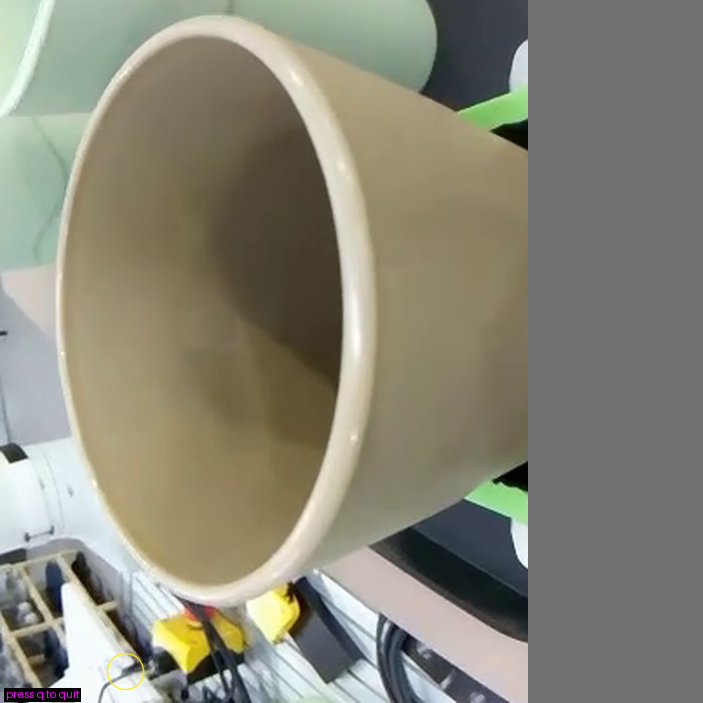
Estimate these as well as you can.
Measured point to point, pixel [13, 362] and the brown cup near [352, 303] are 397.3 centimetres apart.
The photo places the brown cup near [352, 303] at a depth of 5.7 centimetres.
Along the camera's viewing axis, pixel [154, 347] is 12.0 centimetres out.
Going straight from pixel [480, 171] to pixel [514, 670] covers 24.2 centimetres.
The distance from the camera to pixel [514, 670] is 23.5 centimetres.
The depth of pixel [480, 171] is 7.5 centimetres.
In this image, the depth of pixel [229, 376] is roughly 12.7 centimetres.
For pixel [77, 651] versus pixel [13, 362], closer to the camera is pixel [77, 651].
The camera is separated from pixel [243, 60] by 8.2 centimetres.
